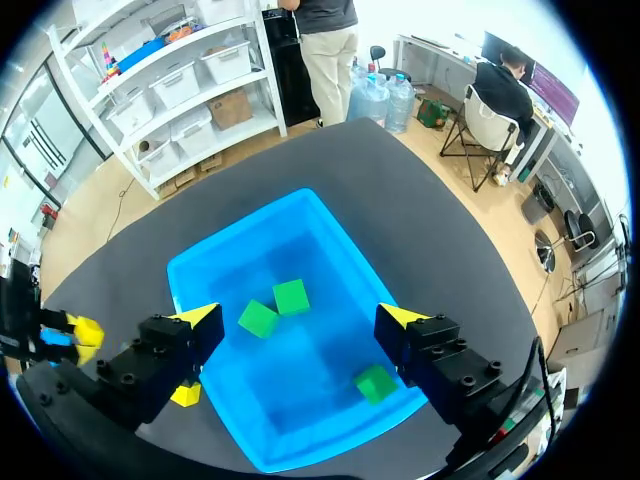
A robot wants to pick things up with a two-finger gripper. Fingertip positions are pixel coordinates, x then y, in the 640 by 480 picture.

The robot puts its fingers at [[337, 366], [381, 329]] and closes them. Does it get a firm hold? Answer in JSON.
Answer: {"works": false, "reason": "misses"}

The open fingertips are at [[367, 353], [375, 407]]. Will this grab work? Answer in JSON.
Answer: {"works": true}

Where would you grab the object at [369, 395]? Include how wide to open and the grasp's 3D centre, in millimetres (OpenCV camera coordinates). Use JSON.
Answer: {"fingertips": [[351, 396], [394, 365]], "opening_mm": 53, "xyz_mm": [66, 147, 165]}

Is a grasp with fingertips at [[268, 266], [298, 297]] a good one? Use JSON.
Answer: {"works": false, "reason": "finger_hits_object"}

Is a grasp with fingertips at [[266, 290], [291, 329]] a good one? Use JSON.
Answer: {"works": true}

